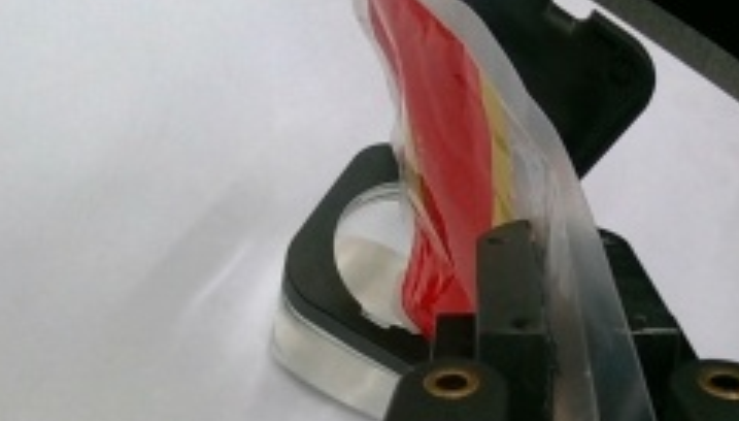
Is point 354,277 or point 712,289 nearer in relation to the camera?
point 354,277

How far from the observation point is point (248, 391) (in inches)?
10.95

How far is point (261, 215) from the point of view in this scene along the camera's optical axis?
0.32 meters

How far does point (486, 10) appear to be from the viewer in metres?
0.20

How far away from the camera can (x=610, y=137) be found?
0.694 ft

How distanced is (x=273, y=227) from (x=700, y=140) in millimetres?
269

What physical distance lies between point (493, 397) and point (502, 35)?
0.16m

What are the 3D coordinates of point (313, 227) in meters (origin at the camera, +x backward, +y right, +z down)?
(-0.231, -0.018, 0.006)

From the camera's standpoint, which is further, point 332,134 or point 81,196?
point 332,134

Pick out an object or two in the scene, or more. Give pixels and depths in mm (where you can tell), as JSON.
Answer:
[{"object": "pouch", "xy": [443, 159]}, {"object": "container", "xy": [338, 289], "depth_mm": 219}]

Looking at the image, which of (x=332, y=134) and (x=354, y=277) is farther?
(x=332, y=134)

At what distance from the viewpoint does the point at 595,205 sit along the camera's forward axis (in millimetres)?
360

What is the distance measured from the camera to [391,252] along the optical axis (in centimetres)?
31.9

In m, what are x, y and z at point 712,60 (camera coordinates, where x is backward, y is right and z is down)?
(-1.253, 0.673, -0.298)

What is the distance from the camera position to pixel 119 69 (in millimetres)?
341

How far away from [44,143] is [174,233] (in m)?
0.07

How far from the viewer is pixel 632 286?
90 mm

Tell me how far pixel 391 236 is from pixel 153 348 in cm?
11.3
